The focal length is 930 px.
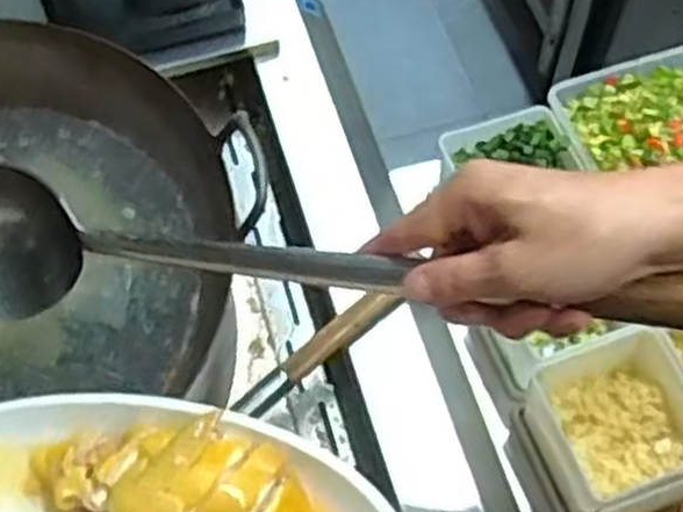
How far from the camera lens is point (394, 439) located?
4.097 ft

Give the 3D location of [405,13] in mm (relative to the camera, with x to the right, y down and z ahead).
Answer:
(152, -572, 2161)

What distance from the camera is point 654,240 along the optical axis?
428 millimetres

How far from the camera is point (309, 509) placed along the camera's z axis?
1.795 ft

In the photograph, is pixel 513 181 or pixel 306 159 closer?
pixel 513 181

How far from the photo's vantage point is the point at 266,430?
0.562 meters

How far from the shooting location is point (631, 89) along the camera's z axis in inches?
34.19

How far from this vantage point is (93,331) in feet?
2.408

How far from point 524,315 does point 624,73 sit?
482mm

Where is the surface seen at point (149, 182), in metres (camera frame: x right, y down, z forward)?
(-0.167, -0.064, 0.807)

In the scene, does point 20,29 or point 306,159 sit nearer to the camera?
point 20,29

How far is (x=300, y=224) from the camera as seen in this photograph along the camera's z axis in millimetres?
874

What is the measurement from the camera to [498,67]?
7.053ft

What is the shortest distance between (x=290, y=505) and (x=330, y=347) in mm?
236

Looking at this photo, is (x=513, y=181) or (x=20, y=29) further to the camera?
(x=20, y=29)

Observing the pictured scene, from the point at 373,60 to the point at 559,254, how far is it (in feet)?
5.681

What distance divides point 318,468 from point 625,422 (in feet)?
1.124

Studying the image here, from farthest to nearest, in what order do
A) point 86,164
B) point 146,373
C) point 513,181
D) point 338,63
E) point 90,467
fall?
point 338,63, point 86,164, point 146,373, point 90,467, point 513,181

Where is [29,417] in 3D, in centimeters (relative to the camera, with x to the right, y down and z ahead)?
(-19.1, 9.8, 58.0)

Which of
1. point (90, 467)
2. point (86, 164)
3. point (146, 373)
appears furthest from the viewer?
point (86, 164)

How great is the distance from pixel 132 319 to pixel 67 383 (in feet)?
0.219

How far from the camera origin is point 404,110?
207.7cm

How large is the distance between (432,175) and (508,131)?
0.327 feet
